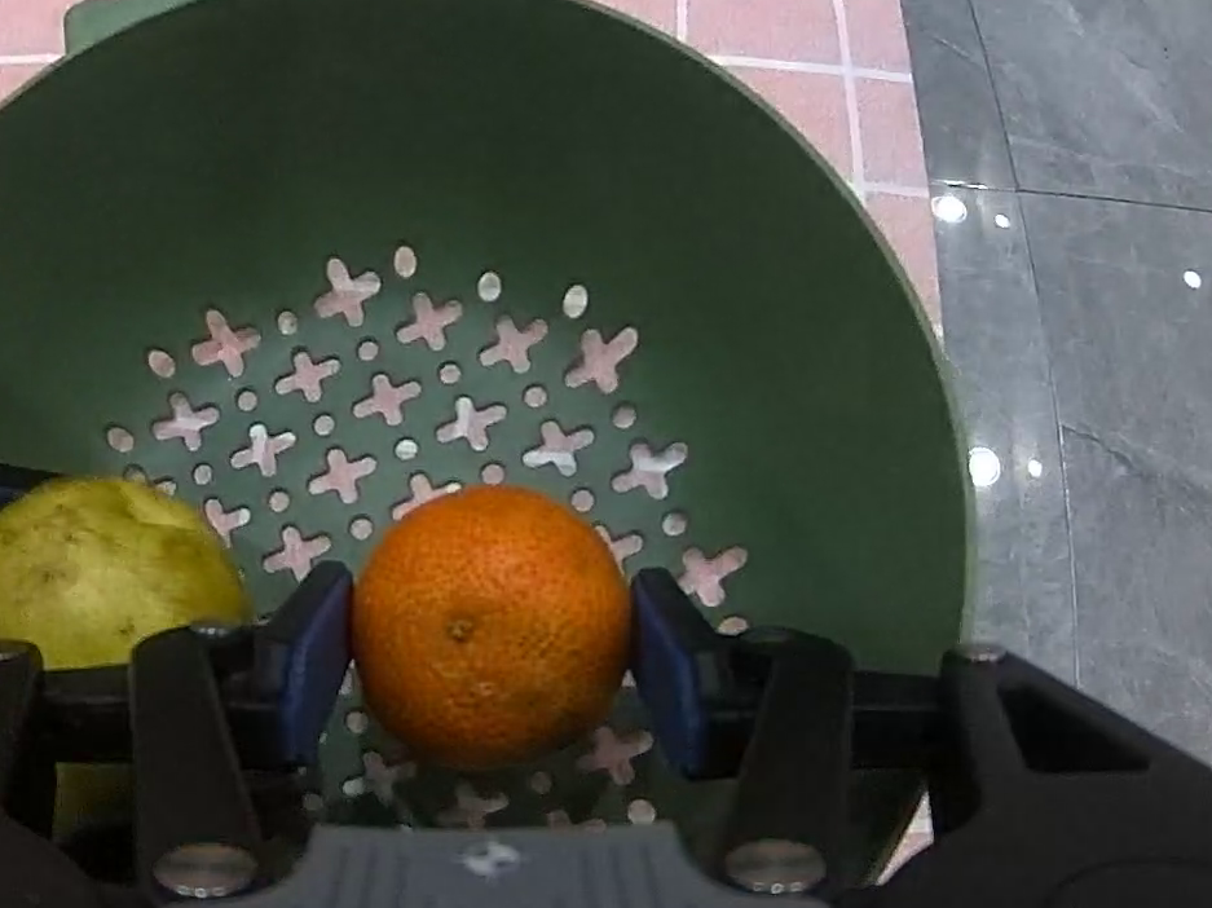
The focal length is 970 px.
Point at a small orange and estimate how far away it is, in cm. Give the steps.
Pixel: (489, 618)
Endpoints: (454, 494), (529, 757)
Size in the image = √((529 − 454)² + (757 − 494)²) = 273 px
Actual size ≈ 3.9 cm
Distance from the camera = focal length × actual size / size in the image = 970 × 3.9 / 273 = 13.9 cm
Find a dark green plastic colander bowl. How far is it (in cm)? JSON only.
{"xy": [510, 157], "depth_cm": 19.8}
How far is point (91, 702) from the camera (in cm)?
8.7
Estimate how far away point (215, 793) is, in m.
0.067
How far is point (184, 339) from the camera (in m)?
0.221
